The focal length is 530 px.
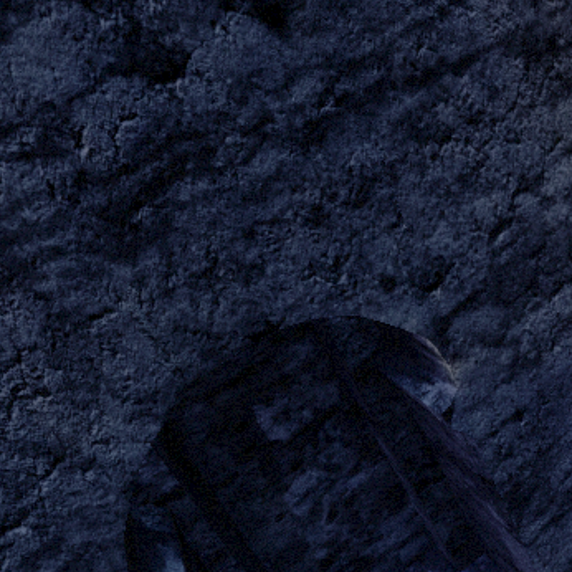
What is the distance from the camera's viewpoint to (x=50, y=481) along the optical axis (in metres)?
1.41

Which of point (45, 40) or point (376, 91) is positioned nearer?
point (45, 40)

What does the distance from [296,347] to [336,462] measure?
2.16ft

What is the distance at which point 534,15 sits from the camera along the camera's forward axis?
1596 mm

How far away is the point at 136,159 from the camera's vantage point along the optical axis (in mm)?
1321

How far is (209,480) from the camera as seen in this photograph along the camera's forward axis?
2.40m

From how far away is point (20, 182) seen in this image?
1.25 metres

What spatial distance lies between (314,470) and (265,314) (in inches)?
53.5

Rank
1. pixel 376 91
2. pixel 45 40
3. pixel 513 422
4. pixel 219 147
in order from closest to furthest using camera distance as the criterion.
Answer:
1. pixel 45 40
2. pixel 219 147
3. pixel 376 91
4. pixel 513 422

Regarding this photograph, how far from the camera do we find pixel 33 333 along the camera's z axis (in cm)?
132

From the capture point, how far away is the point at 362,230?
155cm

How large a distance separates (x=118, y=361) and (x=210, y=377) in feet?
3.05

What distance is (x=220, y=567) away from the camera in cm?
225

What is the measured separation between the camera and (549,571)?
2143 mm

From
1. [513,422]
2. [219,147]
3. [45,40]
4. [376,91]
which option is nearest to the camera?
[45,40]

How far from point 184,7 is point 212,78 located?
0.54 feet

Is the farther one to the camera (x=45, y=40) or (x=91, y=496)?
(x=91, y=496)

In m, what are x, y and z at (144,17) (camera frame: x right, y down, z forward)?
(-0.33, -0.62, 1.27)

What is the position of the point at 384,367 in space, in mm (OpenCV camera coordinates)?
(417, 344, 2186)

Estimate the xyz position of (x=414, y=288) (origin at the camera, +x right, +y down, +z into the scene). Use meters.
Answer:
(0.41, 0.01, 1.65)

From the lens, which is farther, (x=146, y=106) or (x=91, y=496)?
(x=91, y=496)

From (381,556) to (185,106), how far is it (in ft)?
8.34

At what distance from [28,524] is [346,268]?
1105mm
